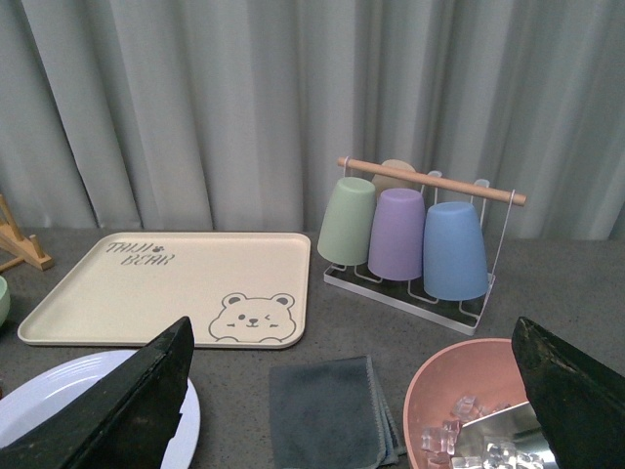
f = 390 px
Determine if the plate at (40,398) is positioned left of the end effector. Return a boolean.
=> True
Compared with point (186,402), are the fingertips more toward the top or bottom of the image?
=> Top.
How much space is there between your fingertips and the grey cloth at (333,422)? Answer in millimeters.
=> About 335 millimeters.
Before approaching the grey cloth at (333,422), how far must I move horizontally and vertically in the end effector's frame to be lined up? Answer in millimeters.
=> 12 millimeters right, 288 millimeters down.
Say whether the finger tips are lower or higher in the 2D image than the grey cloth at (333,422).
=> Higher.
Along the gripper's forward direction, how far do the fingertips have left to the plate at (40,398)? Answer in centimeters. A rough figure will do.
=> About 19 centimeters.
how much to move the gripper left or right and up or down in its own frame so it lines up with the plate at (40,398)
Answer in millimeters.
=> 295 millimeters left, 277 millimeters down.
